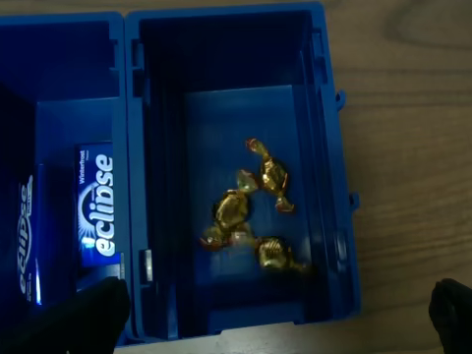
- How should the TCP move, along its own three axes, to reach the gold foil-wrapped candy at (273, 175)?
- 10 millimeters left; 28 millimeters down; 123 millimeters forward
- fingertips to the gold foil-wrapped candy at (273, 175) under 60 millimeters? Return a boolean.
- False
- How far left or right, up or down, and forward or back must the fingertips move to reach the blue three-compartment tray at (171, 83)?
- 76 millimeters left; 30 millimeters up; 139 millimeters forward
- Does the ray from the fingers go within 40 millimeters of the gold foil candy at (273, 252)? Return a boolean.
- False
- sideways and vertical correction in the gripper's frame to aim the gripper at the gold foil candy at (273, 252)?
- 9 millimeters left; 69 millimeters down
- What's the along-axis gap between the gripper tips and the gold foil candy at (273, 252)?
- 91 millimeters
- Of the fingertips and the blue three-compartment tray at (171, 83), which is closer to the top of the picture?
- The blue three-compartment tray at (171, 83)
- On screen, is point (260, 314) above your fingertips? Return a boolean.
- False
